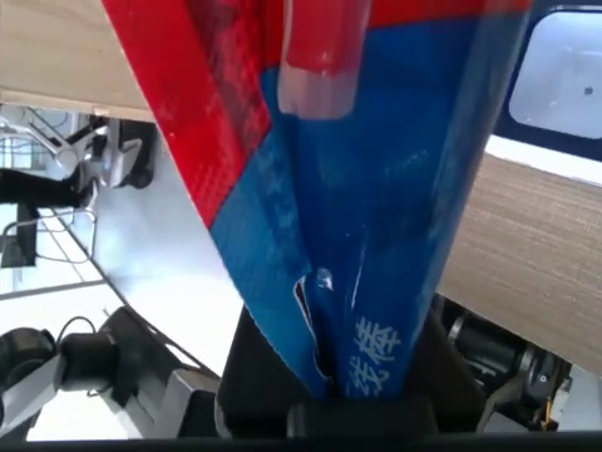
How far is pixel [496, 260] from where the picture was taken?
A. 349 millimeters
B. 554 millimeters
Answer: A. 349 millimeters
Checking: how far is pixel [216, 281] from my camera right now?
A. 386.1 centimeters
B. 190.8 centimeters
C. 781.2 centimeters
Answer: B. 190.8 centimeters
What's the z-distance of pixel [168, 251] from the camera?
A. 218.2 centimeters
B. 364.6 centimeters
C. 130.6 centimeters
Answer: A. 218.2 centimeters
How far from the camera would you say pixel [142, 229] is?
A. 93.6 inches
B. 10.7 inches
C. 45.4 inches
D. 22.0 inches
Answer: A. 93.6 inches
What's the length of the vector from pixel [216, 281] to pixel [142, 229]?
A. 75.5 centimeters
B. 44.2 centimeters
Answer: A. 75.5 centimeters
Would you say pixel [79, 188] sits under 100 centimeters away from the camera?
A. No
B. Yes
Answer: A. No
